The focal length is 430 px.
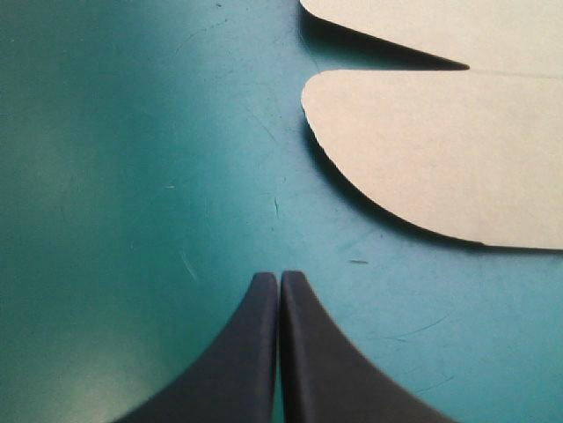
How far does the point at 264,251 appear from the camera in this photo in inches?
8.93

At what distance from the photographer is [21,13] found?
289 millimetres

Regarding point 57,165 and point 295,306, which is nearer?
point 295,306

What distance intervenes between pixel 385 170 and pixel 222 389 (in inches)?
7.61

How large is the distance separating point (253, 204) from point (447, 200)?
0.341 feet

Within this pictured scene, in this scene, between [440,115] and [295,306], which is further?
[440,115]

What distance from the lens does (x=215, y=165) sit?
9.74 inches

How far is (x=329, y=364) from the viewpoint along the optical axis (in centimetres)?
7.4

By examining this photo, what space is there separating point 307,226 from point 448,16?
0.546ft

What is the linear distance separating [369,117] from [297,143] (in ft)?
0.15

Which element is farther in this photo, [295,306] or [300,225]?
[300,225]

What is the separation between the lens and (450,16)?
0.917 ft

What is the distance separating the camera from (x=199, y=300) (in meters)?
0.22

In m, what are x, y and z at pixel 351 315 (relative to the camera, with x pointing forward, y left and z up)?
(0.217, -0.037, -0.063)

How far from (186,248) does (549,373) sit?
184mm

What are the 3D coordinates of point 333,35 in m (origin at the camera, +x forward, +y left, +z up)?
(0.279, -0.036, 0.098)

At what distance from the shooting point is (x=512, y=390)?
20.1 cm

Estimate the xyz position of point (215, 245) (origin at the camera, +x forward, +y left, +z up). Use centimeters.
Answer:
(22.9, 3.3, -2.9)

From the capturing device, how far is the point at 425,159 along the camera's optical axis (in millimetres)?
244

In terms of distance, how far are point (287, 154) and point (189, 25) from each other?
11.2 centimetres

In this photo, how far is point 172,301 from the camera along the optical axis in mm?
219
